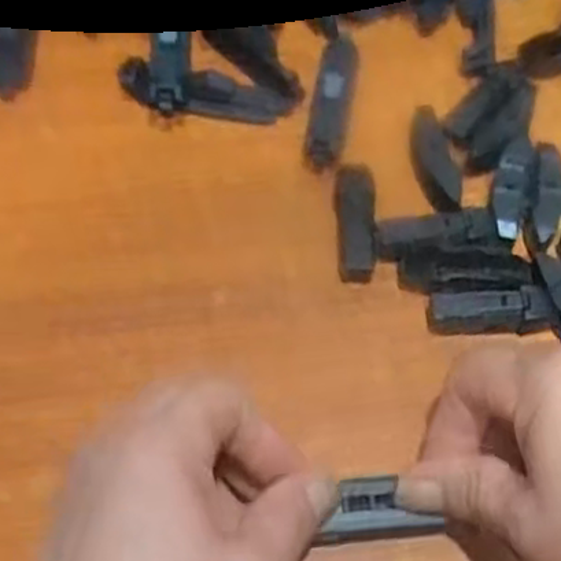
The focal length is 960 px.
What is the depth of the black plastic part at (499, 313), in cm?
38.6
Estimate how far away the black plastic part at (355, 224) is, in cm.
39.9
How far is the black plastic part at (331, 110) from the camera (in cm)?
43.4
